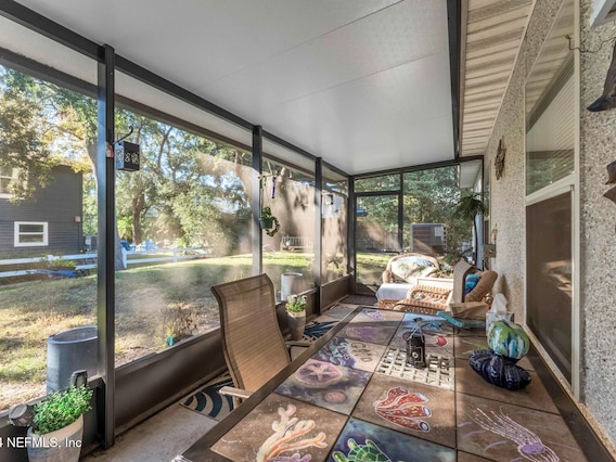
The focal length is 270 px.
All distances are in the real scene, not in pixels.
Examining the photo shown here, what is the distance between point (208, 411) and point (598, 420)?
7.58 feet

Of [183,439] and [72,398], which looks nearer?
[72,398]

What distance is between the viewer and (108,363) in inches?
71.3

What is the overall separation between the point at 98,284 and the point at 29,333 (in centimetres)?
43

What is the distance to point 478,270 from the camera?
3671 millimetres

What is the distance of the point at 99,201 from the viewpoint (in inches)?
72.6

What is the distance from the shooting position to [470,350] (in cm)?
140

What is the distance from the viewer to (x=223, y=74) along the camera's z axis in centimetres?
211

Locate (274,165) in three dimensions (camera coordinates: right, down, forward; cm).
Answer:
(-47, -93, 384)

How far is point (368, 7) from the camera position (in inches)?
58.1

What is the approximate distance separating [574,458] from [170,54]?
8.88 ft

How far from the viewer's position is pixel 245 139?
3.27 metres

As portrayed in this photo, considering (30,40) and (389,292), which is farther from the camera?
(389,292)

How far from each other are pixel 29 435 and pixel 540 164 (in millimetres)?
3036

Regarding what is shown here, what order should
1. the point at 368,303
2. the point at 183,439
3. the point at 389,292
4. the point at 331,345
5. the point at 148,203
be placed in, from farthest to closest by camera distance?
1. the point at 368,303
2. the point at 389,292
3. the point at 148,203
4. the point at 183,439
5. the point at 331,345

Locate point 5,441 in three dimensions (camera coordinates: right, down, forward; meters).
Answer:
(-1.62, 1.13, 1.47)

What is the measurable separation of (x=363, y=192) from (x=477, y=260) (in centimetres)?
245

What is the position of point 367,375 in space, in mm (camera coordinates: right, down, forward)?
(253, 619, 1157)

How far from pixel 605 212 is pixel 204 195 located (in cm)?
286

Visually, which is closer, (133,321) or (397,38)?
(397,38)

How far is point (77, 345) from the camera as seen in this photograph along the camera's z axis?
5.86 feet

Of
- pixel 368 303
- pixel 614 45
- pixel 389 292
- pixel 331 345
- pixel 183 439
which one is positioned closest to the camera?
pixel 614 45

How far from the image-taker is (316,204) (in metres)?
4.66
